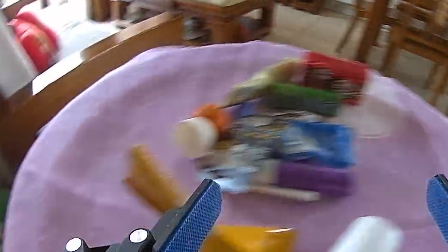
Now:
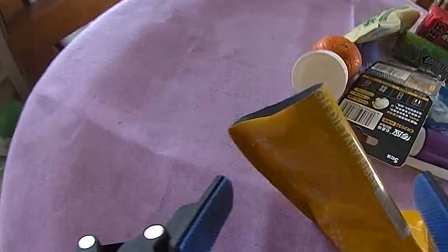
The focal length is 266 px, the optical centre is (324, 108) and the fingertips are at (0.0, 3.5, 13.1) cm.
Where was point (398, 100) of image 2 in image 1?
[255, 143]
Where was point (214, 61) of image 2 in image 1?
[131, 138]
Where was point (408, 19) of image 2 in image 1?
[284, 71]
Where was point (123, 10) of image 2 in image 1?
[72, 108]
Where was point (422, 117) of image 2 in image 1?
[271, 153]
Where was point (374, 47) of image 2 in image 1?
[253, 103]
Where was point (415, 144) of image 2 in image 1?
[261, 175]
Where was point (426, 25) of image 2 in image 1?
[301, 71]
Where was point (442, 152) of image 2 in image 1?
[300, 177]
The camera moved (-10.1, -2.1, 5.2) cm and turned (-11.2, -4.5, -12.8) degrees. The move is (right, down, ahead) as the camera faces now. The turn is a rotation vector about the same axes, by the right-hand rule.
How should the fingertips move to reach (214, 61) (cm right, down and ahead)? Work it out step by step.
In image 1: (131, 138)
Lens distortion: too large to triangulate
Depth by eye ≈ 17.5 cm
Right of the camera ≈ -7.8 cm
Down from the camera ≈ -3.3 cm
Offset = (right, down, depth) − fingertips = (-7.8, -3.3, 17.5) − (0.0, 3.5, 13.1) = (-7.8, -6.8, 4.4) cm
Is that point where the fingertips would close? no
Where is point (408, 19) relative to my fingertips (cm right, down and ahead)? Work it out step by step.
In image 1: (284, 71)
Lens distortion: too large to triangulate
Depth by eye ≈ 25.4 cm
Right of the camera ≈ 8.8 cm
Down from the camera ≈ -9.1 cm
Offset = (right, down, depth) − fingertips = (8.8, -9.1, 25.4) − (0.0, 3.5, 13.1) = (8.8, -12.6, 12.3) cm
Is that point where the fingertips would close? no
